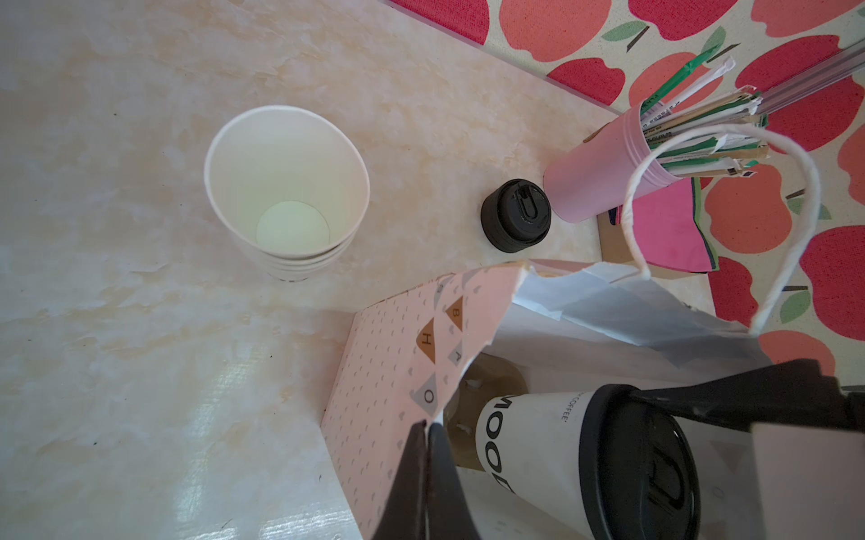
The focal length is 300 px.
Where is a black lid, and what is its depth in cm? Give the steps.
Location: (515, 210)
Edge pixels: (484, 231), (547, 200)
Span in the image = √((547 − 484)² + (231 − 200)²) = 70 px
True span ≈ 9.2 cm
Depth = focal length × true span ÷ span in the image = 300 × 9.2 ÷ 70 = 39.4 cm
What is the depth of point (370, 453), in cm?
14.4
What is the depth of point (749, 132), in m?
0.33
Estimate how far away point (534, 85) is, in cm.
54.0
